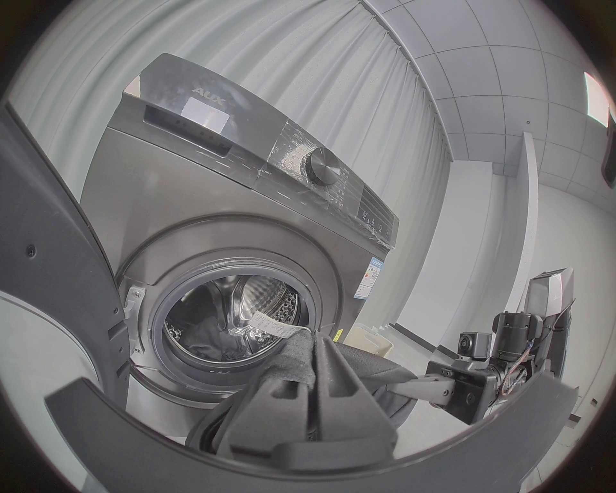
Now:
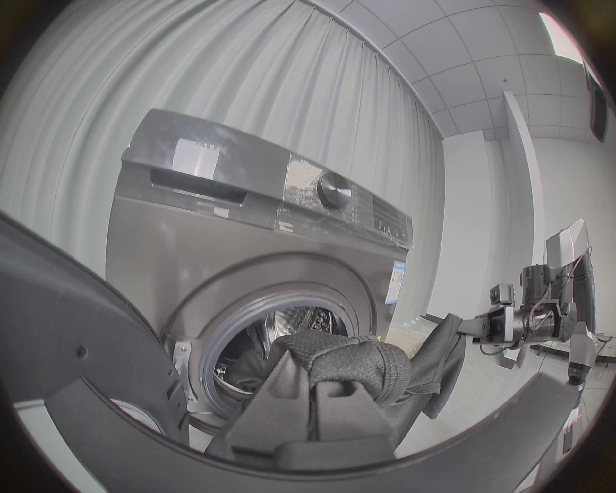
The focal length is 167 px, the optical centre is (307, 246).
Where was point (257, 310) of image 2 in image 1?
[219, 268]
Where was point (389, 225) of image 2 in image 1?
[373, 219]
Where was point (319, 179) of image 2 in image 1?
[310, 152]
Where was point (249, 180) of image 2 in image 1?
[238, 134]
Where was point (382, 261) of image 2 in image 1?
[359, 253]
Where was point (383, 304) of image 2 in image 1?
[352, 297]
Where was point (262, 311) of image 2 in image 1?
[224, 270]
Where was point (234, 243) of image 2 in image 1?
[209, 193]
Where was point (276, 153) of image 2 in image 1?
[272, 116]
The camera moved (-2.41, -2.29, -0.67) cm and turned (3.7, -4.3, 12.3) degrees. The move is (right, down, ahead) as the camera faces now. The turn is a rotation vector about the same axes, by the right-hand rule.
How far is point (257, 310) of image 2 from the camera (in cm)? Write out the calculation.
In image 1: (219, 268)
Lens distortion: too large to triangulate
Depth ≈ 22.7 cm
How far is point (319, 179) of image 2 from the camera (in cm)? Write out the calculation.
In image 1: (310, 152)
Lens distortion: too large to triangulate
Depth ≈ 24.7 cm
